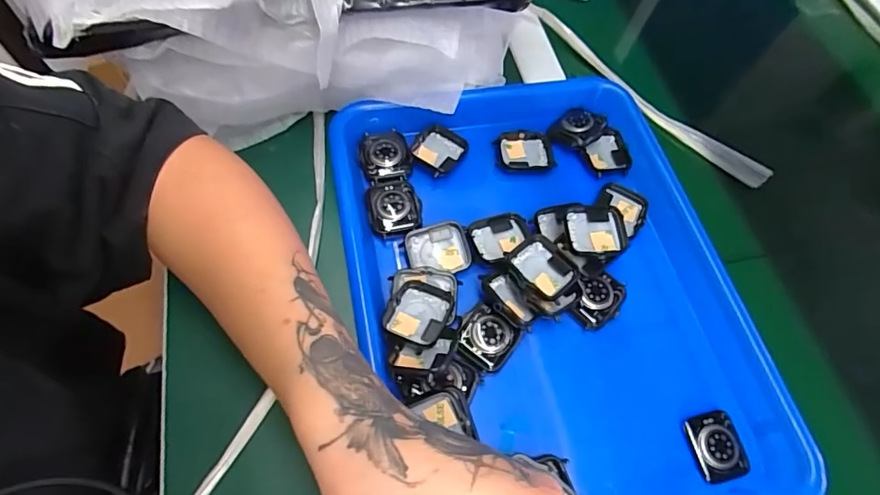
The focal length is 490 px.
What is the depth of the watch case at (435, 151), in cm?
38.4
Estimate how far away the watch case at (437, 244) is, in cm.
34.4
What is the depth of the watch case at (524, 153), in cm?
39.5
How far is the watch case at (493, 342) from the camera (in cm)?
31.6
